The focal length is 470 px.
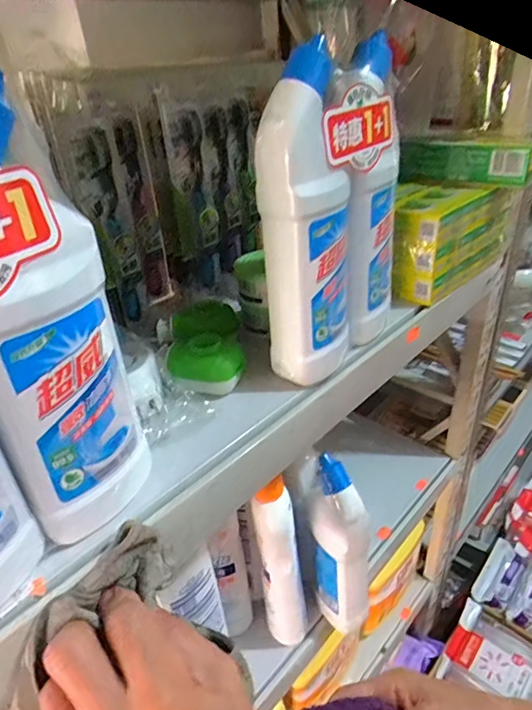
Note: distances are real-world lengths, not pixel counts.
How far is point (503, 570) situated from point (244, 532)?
3.408 ft

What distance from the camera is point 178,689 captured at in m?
0.227

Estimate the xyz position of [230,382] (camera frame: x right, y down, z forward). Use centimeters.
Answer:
(-3.0, 2.3, 39.9)

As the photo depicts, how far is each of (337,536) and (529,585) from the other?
1.042m

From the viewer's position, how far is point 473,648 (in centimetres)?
110.8

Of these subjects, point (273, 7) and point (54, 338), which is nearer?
point (54, 338)

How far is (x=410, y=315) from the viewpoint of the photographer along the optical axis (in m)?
0.522

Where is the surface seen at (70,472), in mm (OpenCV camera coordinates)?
(-112, 67, 269)

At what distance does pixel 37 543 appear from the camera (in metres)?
0.278

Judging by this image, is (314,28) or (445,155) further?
(314,28)

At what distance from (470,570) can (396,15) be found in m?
1.410

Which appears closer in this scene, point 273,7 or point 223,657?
point 223,657

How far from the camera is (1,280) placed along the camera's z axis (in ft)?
0.688

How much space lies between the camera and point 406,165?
0.584 metres

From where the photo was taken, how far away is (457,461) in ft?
2.784

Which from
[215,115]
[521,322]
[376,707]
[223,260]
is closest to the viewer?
[376,707]

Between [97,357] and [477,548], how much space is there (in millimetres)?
1462

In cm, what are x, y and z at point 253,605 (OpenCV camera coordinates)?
(-1.6, 32.5, 61.1)

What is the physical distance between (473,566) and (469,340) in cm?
98.8

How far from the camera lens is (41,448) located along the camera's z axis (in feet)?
0.828

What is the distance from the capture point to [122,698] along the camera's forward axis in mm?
224

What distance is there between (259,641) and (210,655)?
397 millimetres

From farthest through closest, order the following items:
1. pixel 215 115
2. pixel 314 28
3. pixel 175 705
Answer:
1. pixel 314 28
2. pixel 215 115
3. pixel 175 705
